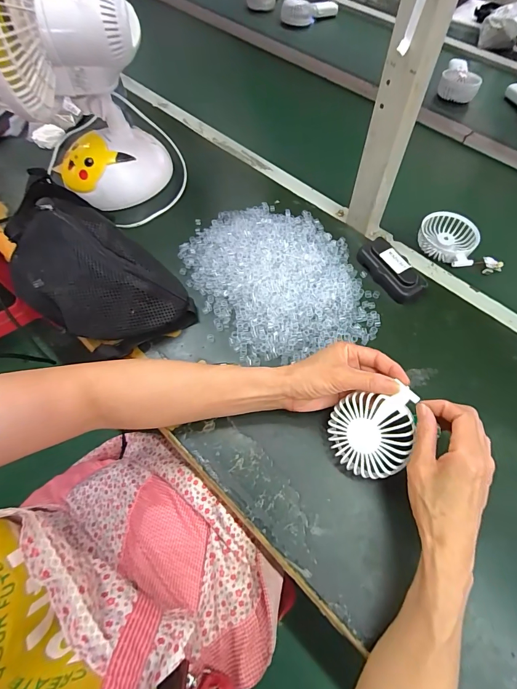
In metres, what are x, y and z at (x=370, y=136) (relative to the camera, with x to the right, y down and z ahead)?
(0.143, -0.266, 0.428)

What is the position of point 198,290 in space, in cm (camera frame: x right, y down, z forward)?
(-8.4, -7.9, 50.3)

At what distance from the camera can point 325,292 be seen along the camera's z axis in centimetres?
46.9

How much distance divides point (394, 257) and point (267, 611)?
454 mm

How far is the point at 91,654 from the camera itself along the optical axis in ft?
0.802

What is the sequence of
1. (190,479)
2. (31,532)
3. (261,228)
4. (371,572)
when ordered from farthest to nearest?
(261,228)
(190,479)
(371,572)
(31,532)

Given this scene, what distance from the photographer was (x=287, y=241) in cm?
51.5

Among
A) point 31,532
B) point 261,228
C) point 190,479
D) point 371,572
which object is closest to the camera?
point 31,532

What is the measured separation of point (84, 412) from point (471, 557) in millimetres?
367

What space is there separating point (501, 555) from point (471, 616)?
0.064 metres

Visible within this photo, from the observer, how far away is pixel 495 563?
342 mm

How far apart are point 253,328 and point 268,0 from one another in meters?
1.100

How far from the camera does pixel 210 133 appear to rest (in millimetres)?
686

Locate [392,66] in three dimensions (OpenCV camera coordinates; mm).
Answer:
(143, -296, 352)

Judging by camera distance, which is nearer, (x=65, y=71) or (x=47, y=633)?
(x=47, y=633)

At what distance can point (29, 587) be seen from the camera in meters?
0.257

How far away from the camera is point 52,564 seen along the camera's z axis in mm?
268

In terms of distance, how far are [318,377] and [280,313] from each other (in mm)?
133

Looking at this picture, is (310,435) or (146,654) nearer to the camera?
(146,654)

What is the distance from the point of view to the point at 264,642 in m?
0.363

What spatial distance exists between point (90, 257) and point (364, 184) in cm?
37.6

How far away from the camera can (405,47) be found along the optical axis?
334 mm

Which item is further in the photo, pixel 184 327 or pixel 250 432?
pixel 184 327
